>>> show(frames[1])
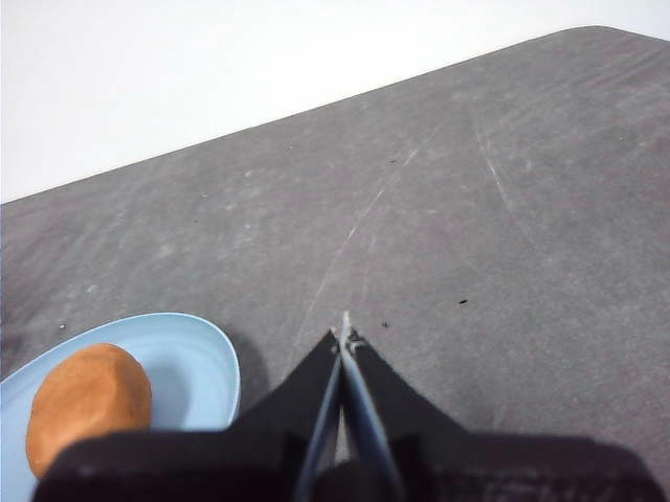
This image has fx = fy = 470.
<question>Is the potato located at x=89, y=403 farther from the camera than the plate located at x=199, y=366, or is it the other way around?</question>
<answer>The plate</answer>
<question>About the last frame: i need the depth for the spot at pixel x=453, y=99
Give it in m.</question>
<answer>0.619 m</answer>
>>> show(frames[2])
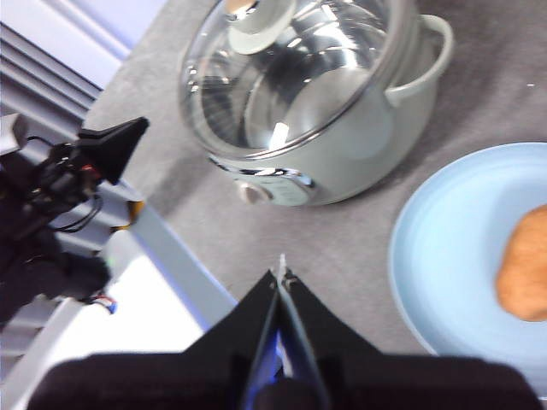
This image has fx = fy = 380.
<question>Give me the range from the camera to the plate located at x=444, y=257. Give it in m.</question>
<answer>0.346 m</answer>
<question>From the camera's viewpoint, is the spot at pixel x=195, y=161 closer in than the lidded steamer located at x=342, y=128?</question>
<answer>No</answer>
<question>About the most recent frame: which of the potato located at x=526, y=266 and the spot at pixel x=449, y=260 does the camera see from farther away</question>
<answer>The spot at pixel x=449, y=260</answer>
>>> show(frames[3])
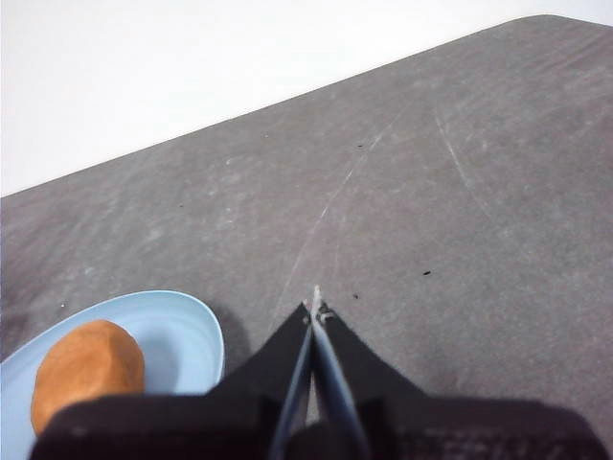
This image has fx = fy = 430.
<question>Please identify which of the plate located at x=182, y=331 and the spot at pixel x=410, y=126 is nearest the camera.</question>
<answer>The plate located at x=182, y=331</answer>
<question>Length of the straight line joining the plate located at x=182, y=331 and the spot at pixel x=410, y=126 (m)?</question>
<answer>0.349 m</answer>
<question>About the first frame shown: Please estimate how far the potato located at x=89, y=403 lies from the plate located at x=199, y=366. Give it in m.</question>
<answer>0.083 m</answer>
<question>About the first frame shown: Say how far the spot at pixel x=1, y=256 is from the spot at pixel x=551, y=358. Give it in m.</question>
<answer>0.629 m</answer>
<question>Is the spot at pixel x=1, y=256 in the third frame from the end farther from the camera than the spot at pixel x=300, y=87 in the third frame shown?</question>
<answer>No</answer>
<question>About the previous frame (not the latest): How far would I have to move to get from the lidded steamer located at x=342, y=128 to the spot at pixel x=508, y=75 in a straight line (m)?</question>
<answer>0.200 m</answer>
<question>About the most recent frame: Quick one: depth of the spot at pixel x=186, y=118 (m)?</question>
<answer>0.747 m</answer>
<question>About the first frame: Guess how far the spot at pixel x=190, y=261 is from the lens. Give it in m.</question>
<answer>0.449 m</answer>
